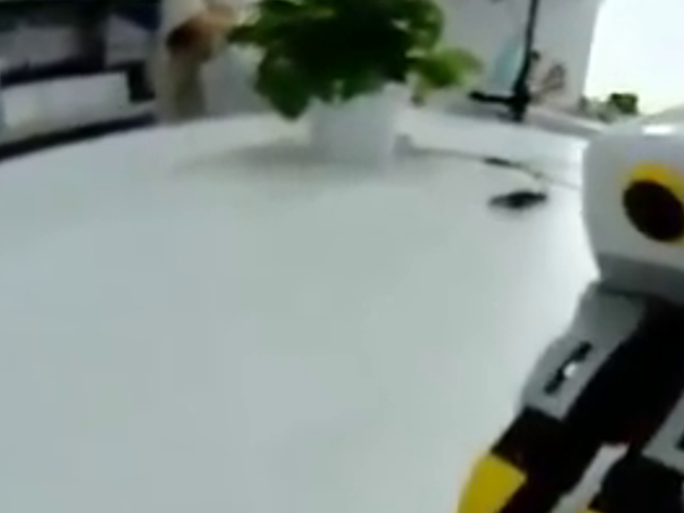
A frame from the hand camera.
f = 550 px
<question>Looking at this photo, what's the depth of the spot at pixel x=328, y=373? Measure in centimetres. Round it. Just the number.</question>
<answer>28</answer>
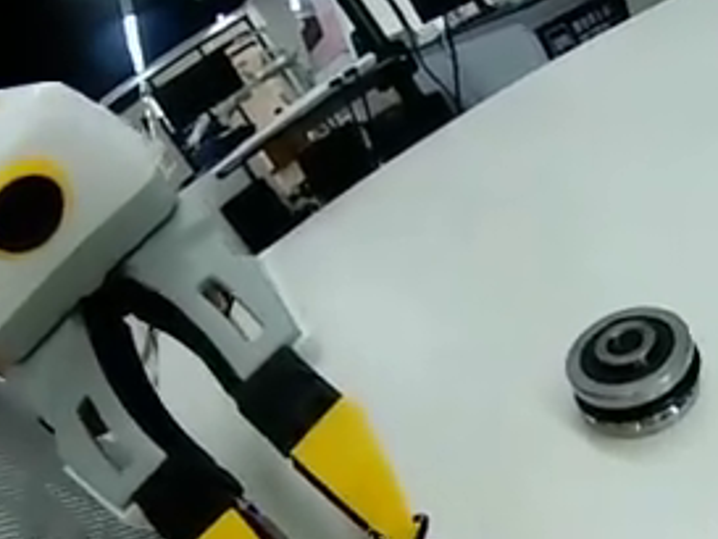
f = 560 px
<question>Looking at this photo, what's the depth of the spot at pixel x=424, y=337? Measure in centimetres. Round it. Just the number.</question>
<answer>27</answer>
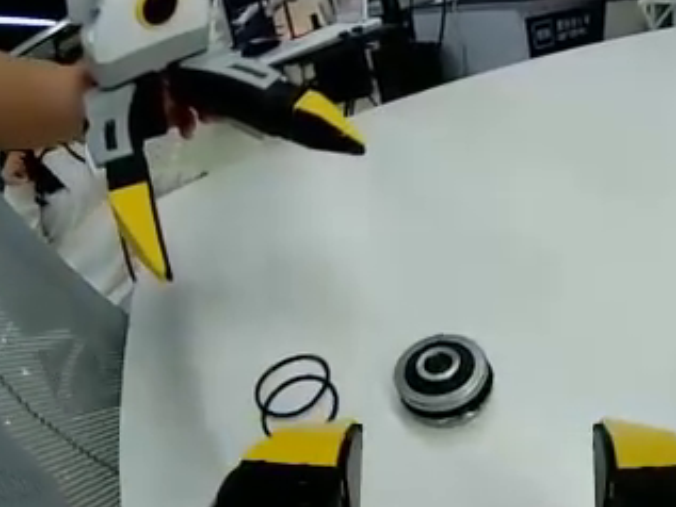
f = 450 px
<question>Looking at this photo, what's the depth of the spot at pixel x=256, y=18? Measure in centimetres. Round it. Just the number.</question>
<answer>292</answer>
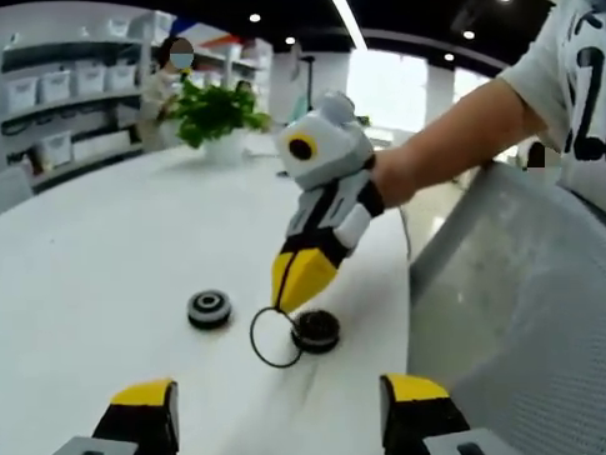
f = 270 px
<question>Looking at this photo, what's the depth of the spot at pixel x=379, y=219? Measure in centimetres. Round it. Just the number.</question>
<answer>51</answer>
